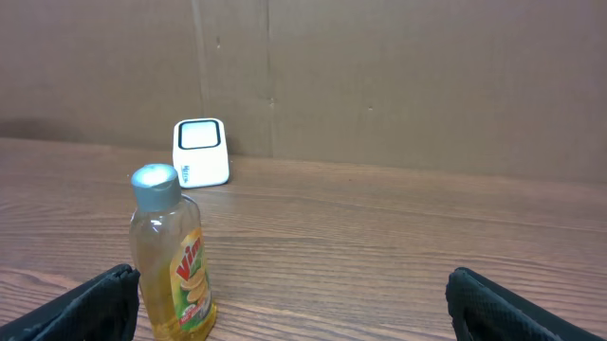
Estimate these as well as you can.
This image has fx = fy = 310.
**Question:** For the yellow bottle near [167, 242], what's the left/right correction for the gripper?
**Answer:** left 9.8 cm

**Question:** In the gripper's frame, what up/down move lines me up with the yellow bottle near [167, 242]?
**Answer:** down 7.1 cm

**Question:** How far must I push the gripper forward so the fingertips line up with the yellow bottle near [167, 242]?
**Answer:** 10.9 cm

